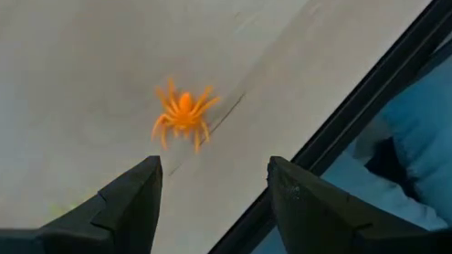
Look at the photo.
Prompt: How far apart are the jaw tips and the orange spider near <183, 116>?
Response: 3.6 cm

